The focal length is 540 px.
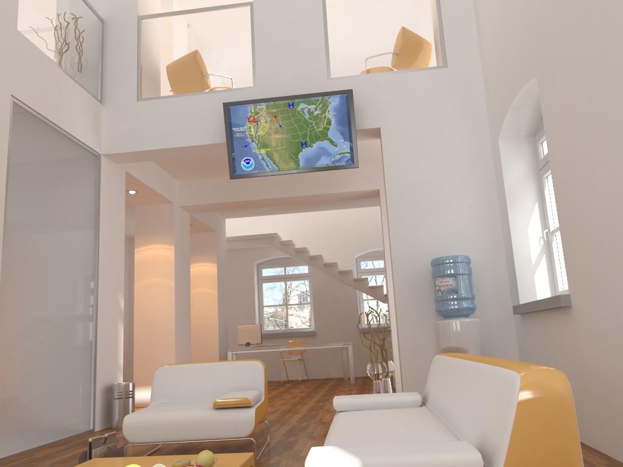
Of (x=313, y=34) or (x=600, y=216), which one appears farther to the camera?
(x=313, y=34)

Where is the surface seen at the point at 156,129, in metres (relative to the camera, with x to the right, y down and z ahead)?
(-1.75, -1.17, 6.10)

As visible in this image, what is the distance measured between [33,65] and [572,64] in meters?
4.51

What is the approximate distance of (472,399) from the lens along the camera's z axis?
209 cm

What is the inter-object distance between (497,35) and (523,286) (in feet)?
7.70

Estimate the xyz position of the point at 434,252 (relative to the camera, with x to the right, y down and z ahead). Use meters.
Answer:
(1.25, 0.19, 5.46)

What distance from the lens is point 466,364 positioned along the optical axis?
2402 millimetres

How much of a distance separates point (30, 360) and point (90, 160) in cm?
229

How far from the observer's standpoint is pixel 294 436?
454 cm

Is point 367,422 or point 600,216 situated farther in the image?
point 600,216

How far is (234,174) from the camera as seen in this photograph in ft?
19.1

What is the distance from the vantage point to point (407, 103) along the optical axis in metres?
5.80

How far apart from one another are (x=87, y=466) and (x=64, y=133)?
3.50 meters

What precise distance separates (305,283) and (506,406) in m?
12.6

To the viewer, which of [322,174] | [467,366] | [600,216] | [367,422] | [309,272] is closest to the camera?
[467,366]

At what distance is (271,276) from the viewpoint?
1248 cm

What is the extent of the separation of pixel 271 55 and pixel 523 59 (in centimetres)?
287

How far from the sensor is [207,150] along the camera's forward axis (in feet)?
20.3

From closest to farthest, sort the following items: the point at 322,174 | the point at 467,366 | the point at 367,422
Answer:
the point at 467,366 → the point at 367,422 → the point at 322,174

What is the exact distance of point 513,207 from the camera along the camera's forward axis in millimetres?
5156

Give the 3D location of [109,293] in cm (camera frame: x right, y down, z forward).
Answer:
(-227, 67, 605)

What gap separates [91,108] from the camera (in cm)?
598
